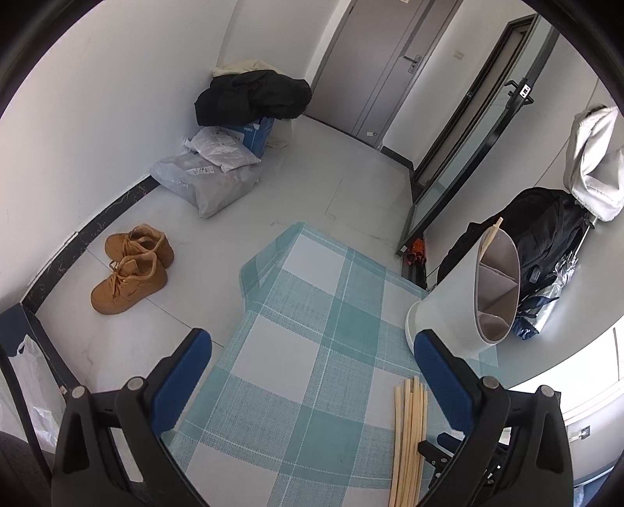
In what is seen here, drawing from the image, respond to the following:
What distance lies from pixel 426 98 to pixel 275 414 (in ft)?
7.969

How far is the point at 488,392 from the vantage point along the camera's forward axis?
56 mm

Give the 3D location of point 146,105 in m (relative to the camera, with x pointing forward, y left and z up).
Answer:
(0.540, 0.573, 0.554)

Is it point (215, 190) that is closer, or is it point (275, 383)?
point (275, 383)

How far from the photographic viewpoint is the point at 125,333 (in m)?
0.499

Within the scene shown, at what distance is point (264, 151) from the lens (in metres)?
1.230

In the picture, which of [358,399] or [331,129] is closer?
[358,399]

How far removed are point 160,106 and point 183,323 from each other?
77.5cm

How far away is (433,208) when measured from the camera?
35.21 inches

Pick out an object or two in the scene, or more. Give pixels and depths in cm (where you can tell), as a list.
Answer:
- chopsticks (409,428): 21.5 cm
- black backpack (546,234)
- holder (464,308): 21.3 cm
- black coat (254,98): 74.7 cm
- table (273,257)

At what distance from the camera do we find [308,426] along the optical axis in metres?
0.191

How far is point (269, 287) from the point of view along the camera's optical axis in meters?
0.270

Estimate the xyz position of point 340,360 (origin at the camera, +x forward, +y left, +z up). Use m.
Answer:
(0.249, -0.032, -0.104)

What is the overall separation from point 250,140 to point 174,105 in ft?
1.360

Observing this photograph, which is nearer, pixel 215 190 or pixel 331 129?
pixel 215 190

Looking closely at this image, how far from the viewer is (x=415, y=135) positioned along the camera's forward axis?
1.899m

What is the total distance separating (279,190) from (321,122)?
1.489 metres

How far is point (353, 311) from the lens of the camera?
0.297 metres
